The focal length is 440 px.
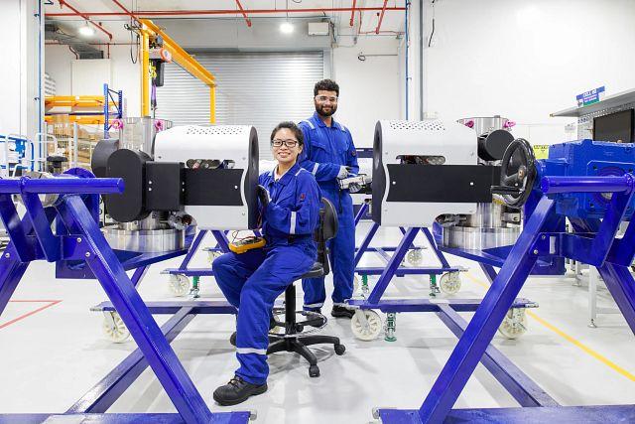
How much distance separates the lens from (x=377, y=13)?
9305 mm

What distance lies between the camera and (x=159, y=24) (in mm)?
10242

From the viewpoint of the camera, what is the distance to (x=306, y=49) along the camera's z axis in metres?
10.6

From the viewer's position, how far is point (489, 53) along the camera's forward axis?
762 centimetres

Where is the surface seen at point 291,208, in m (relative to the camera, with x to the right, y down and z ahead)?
(-0.13, -0.02, 2.17)

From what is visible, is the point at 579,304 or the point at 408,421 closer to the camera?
the point at 408,421

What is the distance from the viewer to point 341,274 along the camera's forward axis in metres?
3.06

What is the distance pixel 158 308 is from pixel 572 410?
215 centimetres

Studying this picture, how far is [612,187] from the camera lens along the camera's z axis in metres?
1.20

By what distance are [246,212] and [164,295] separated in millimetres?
2139

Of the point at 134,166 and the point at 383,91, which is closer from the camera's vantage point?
the point at 134,166

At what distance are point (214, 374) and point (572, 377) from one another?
70.6 inches

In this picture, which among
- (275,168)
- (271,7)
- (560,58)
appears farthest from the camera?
(271,7)

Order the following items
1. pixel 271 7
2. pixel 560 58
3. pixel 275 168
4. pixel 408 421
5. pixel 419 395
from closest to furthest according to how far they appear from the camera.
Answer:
1. pixel 408 421
2. pixel 419 395
3. pixel 275 168
4. pixel 560 58
5. pixel 271 7

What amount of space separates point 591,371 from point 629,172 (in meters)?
1.35

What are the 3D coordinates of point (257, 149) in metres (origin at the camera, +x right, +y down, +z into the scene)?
(-0.32, -0.33, 2.29)

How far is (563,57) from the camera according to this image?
7609mm

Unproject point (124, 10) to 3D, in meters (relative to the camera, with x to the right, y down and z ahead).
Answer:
(-4.16, -4.34, 9.38)

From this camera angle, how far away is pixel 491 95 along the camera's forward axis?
766 centimetres

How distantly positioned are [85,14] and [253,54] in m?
3.71

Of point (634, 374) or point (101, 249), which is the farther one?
point (634, 374)

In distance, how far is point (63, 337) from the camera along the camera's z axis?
2723 millimetres

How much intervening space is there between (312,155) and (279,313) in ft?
3.74
